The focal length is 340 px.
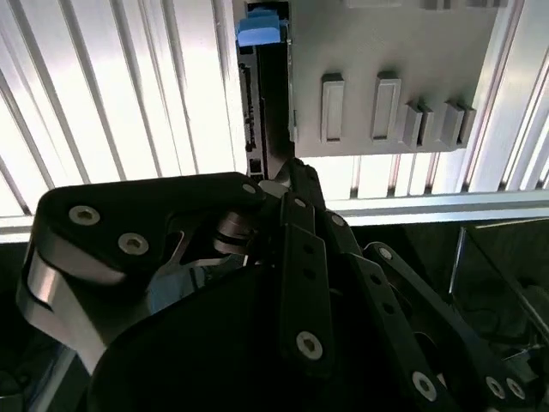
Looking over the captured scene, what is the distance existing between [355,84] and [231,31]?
113 mm

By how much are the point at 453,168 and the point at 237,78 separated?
0.234m

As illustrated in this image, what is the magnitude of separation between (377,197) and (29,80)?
1.148ft

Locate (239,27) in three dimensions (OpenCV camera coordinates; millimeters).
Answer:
(-13, -68, 131)

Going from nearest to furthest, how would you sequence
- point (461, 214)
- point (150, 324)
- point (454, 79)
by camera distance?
point (150, 324) < point (454, 79) < point (461, 214)

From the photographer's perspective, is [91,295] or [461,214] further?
[461,214]

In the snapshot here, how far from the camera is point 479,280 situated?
142.5cm

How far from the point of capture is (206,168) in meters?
0.346

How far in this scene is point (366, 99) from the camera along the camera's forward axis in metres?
0.299

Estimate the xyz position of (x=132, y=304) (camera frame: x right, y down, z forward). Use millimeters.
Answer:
(-31, 22, 75)

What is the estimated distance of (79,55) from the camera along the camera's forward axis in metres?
0.286

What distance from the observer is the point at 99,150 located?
33.3 cm

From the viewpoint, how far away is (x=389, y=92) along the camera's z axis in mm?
288

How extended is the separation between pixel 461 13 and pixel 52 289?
32.0 centimetres

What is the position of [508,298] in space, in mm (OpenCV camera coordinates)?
(1036, 416, 1482)

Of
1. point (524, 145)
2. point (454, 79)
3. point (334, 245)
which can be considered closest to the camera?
point (334, 245)

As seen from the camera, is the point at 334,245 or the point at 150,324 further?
the point at 334,245

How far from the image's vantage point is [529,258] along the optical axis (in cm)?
142.3

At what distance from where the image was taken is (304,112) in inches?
12.01

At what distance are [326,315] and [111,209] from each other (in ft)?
0.182

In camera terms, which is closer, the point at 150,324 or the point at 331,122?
the point at 150,324

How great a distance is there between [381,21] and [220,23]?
0.128 metres

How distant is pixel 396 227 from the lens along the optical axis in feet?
4.454
